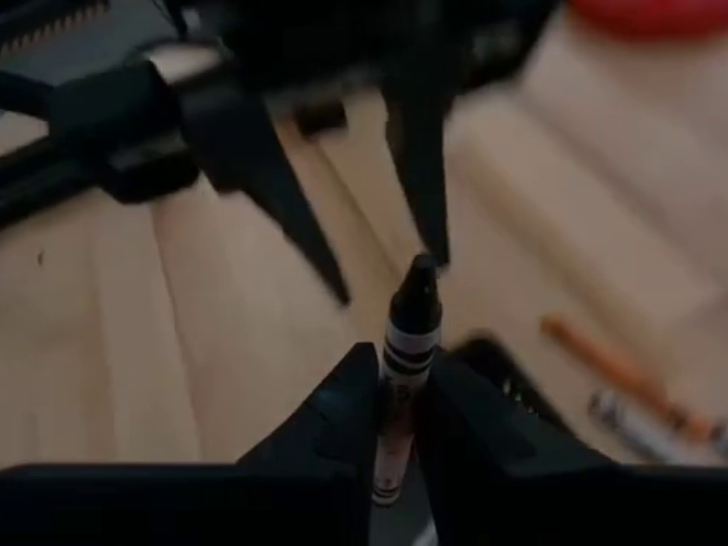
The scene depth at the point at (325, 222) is 12.9in.
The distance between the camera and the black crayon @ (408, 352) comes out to 3.2in.
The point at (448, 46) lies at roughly 6.8in from the camera.
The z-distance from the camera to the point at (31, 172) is 15.9in.
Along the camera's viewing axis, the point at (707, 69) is 13.4in out.
